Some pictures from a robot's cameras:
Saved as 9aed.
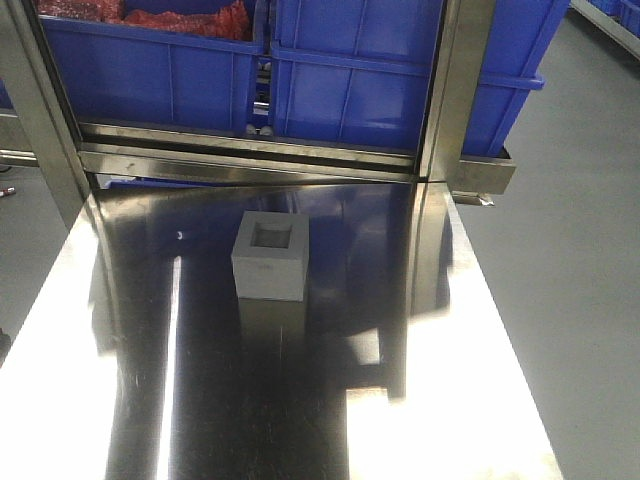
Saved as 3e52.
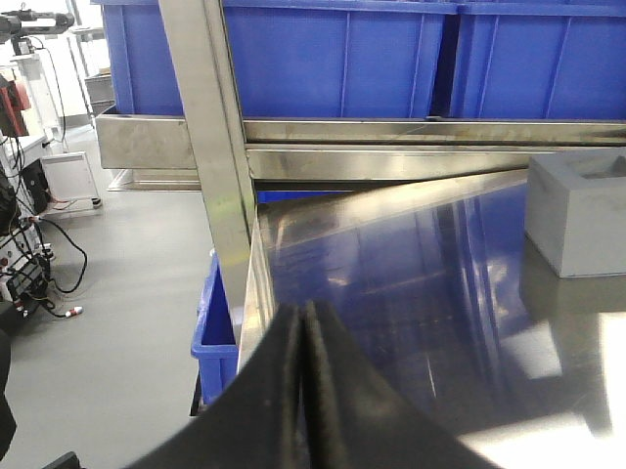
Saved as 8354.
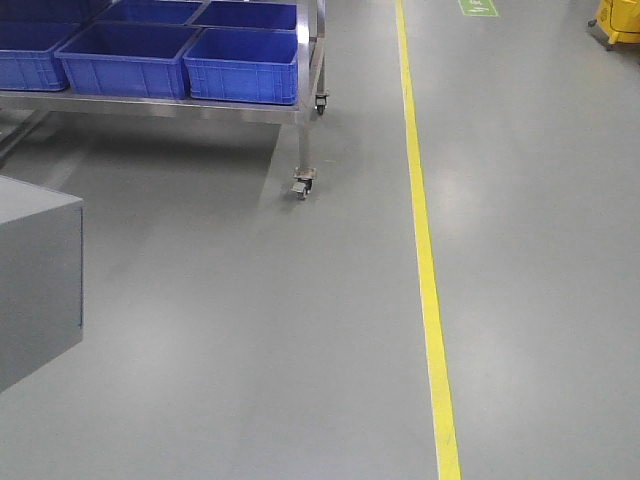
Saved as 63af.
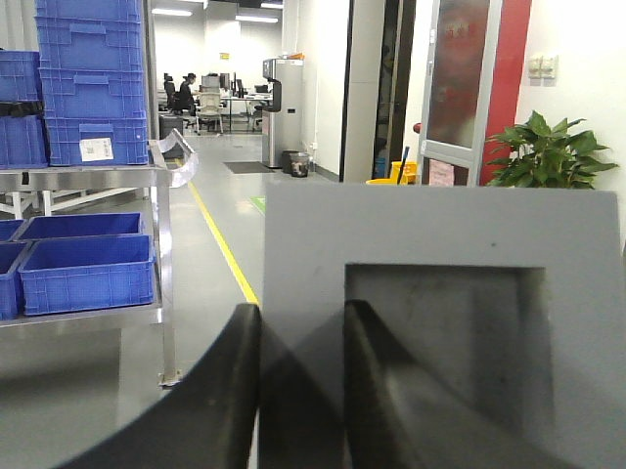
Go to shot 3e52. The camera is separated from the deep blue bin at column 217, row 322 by 93.1 centimetres.
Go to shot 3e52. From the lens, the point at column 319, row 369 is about 9.7 centimetres away.
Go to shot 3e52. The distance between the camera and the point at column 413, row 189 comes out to 61.3 centimetres.
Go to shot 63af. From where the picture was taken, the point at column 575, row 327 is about 11.7 centimetres away.
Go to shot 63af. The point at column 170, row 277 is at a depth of 164.0 centimetres.
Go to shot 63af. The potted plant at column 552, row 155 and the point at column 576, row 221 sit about 255.0 centimetres from each other.
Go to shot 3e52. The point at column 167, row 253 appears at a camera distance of 234.0 centimetres.
